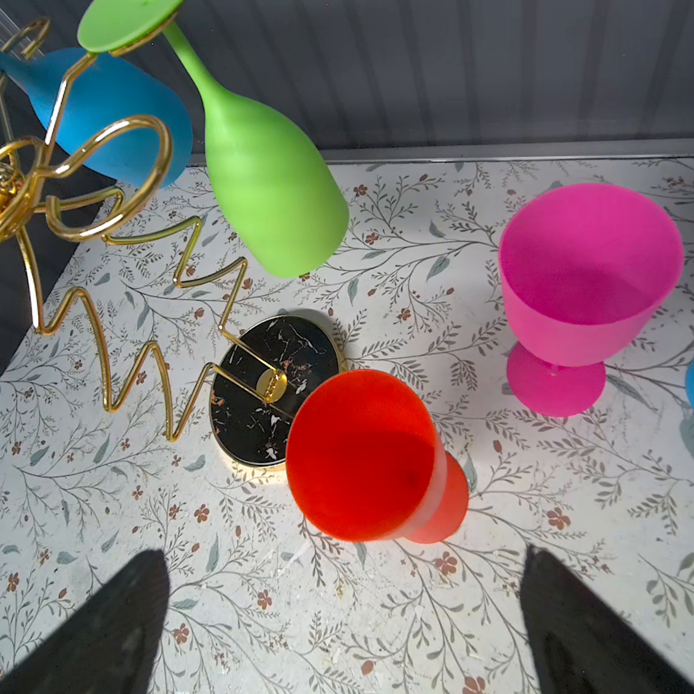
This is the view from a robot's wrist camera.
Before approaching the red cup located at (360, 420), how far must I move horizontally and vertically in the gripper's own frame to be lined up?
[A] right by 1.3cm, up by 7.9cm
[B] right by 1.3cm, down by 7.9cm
B
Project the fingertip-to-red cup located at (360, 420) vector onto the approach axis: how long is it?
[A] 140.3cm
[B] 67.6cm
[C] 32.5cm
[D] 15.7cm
D
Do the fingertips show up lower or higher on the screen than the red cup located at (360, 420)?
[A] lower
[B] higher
A
